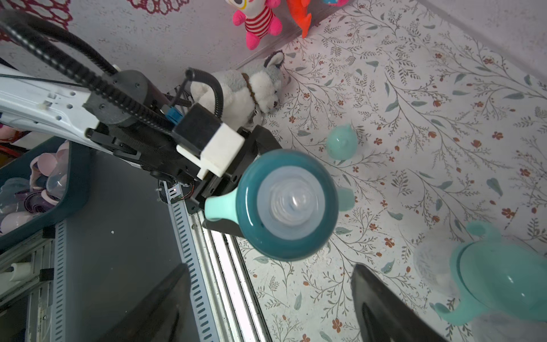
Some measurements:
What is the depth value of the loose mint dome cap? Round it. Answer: 40 centimeters
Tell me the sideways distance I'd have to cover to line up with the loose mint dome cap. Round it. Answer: Right: 14 centimeters
